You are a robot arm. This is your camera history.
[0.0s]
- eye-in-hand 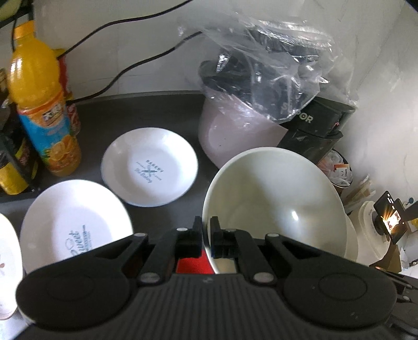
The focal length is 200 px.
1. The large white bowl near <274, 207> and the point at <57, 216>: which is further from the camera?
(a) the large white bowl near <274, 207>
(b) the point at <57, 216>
b
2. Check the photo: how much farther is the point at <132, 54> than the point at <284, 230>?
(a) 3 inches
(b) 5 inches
b
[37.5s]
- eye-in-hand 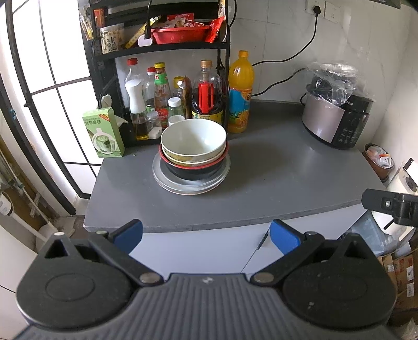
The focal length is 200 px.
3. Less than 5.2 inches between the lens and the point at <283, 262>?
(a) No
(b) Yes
b
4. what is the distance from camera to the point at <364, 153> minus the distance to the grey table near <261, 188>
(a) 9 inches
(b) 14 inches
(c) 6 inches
b
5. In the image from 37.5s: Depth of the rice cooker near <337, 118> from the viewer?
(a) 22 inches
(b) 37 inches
a
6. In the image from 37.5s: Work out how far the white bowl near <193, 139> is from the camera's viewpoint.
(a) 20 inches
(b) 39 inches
a
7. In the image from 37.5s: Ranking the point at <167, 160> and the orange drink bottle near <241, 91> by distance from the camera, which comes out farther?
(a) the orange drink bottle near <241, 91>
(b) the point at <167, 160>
a
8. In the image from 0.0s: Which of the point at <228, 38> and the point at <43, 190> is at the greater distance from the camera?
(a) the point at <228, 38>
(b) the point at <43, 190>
b
